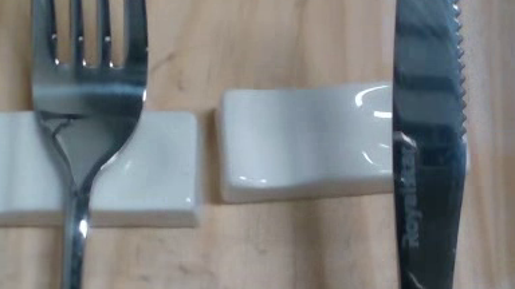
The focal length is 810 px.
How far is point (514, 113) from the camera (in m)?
0.27
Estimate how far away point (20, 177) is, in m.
0.23
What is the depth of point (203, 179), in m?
0.25
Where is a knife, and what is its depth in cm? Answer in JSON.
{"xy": [428, 147], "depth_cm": 17.1}
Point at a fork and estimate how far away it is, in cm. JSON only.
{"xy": [89, 105], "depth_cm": 23.5}
